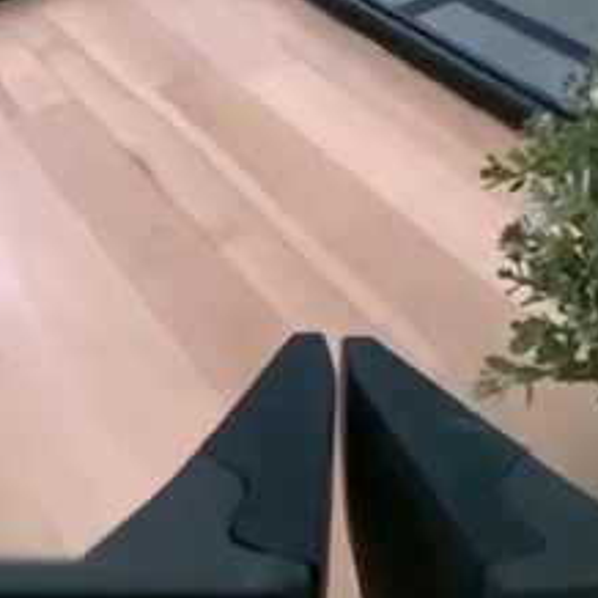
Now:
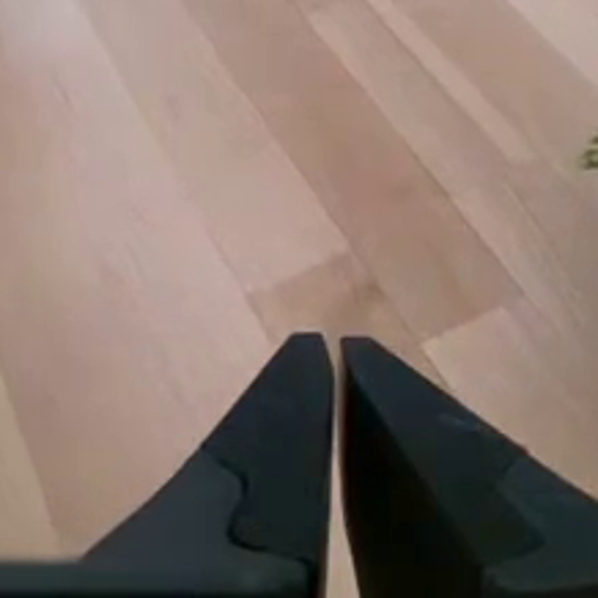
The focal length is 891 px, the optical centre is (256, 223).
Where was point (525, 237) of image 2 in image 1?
hidden
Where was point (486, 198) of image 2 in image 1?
hidden
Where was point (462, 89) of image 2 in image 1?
[371, 303]
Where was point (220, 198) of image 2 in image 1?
[153, 440]
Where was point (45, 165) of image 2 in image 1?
out of view
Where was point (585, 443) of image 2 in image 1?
out of view
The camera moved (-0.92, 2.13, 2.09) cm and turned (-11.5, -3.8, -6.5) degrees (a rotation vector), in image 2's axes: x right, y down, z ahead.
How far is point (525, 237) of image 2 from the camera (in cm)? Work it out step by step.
Same point in image 1: hidden, so can't triangulate
Estimated depth ≈ 35.1 cm
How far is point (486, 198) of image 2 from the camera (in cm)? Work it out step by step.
Same point in image 1: hidden, so can't triangulate
Estimated depth ≈ 36.4 cm
